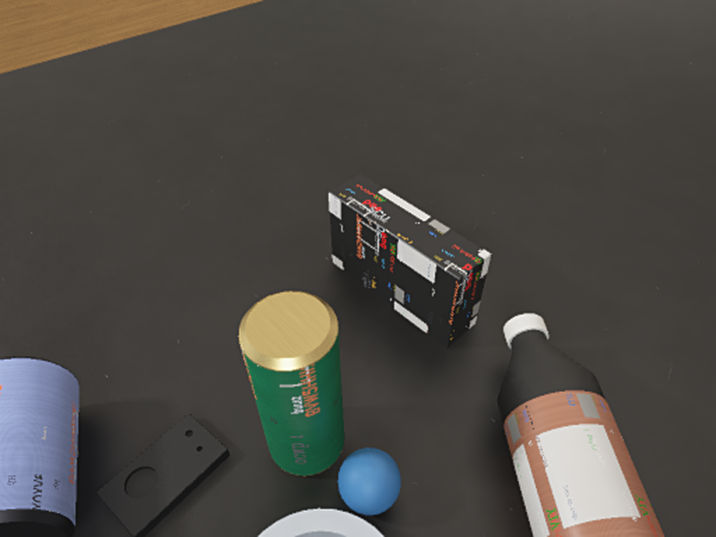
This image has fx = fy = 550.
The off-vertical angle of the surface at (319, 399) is 0 deg.
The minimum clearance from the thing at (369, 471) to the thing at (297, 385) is 1.0 cm.
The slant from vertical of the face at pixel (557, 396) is 77 deg.
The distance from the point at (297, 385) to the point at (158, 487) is 14.5 cm.
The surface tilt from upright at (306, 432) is 0 deg.
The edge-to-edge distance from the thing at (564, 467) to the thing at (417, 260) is 3.0 cm.
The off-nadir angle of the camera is 44 deg.
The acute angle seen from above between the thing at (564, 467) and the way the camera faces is 3 deg.
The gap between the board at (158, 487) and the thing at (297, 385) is 2.7 cm.
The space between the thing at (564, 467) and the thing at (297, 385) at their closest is 10.5 cm.
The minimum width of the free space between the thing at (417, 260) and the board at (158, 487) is 17.6 cm.
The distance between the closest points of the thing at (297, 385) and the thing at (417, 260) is 10.5 cm.
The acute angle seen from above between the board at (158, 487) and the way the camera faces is 41 deg.
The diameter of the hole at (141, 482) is 2.1 cm.
